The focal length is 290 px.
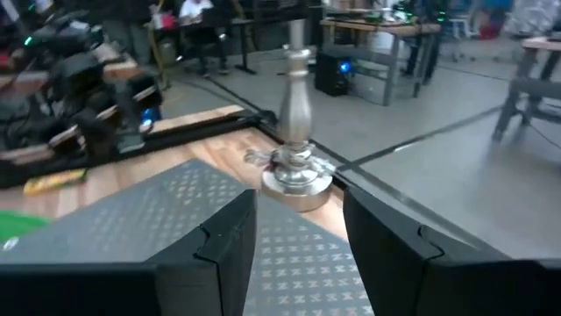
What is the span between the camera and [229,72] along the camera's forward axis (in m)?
4.53

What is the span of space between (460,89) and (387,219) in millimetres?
4285

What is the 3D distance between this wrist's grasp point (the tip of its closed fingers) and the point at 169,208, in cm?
21.4

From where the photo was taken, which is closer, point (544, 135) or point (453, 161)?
point (453, 161)

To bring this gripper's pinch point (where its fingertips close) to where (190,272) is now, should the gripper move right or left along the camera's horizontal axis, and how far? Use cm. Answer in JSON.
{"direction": "left", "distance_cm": 2.4}

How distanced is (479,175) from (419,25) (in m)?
1.86

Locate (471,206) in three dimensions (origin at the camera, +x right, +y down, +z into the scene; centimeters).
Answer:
(115.5, 30.2, 170.2)

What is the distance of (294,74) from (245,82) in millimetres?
3716

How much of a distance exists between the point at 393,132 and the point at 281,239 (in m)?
2.58

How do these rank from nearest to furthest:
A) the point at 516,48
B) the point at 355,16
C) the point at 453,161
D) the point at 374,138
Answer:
the point at 453,161
the point at 374,138
the point at 355,16
the point at 516,48

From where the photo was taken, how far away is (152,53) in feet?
13.31

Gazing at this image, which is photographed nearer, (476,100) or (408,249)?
(408,249)

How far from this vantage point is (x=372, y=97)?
333.0cm

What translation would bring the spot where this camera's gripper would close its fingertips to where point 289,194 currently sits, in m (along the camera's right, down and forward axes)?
(0.008, 0.044, 0.360)

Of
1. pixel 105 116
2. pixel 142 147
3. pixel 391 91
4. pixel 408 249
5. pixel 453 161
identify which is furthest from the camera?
pixel 391 91

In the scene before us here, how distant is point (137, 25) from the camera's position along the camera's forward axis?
3.81 metres

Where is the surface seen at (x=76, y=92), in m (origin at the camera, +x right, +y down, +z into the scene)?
(-0.300, -0.095, 0.423)

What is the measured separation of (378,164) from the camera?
6.943 ft

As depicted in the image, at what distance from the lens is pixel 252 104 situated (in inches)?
129.16

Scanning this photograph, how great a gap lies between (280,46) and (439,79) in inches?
107.64

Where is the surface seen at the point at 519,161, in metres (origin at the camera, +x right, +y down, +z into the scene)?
(1.817, 0.037, 2.139)

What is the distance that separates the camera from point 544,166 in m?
2.06

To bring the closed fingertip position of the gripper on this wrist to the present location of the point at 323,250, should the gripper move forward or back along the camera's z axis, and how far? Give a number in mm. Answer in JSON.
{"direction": "forward", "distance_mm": 129}

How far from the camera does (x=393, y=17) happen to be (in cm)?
317.8

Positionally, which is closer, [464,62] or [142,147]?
[142,147]

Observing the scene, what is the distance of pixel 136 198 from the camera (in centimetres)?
29.7

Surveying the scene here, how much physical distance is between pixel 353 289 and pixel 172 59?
462.8cm
